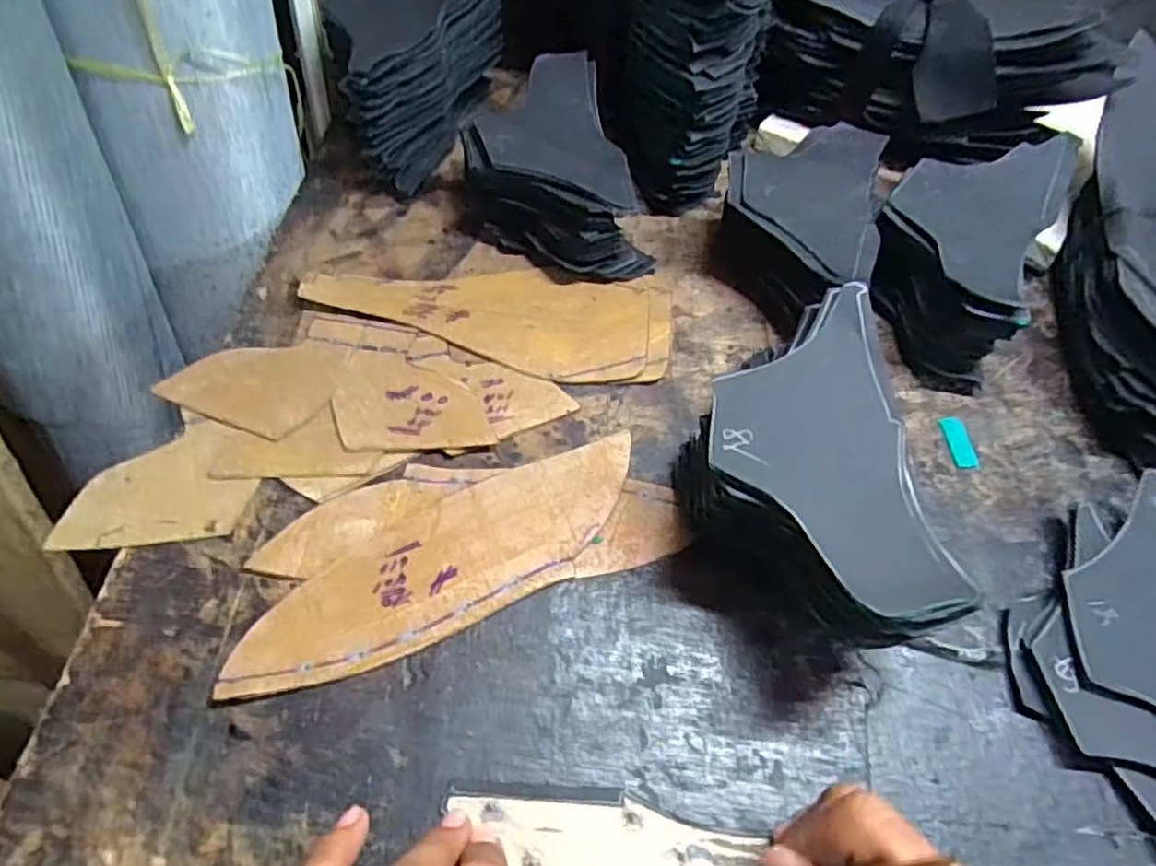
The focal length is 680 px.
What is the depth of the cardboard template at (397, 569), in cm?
31.9
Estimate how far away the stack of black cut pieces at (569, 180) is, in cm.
43.6
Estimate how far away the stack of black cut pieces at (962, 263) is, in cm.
41.2
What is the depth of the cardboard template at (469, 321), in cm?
40.9
